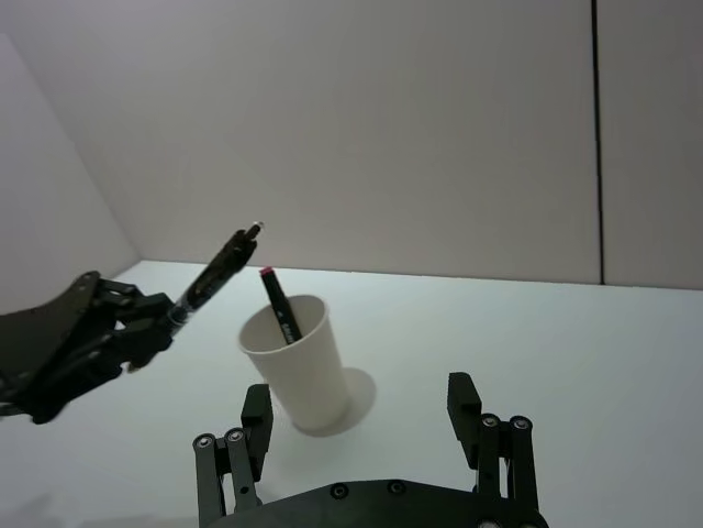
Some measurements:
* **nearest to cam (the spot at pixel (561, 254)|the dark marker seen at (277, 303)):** the dark marker seen at (277, 303)
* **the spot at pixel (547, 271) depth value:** 510 millimeters
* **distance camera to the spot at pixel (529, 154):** 448 millimeters
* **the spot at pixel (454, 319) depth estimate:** 511 millimeters
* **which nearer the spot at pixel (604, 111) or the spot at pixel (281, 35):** the spot at pixel (604, 111)
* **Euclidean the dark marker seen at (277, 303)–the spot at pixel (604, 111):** 353 millimeters
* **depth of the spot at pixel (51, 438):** 564 millimeters
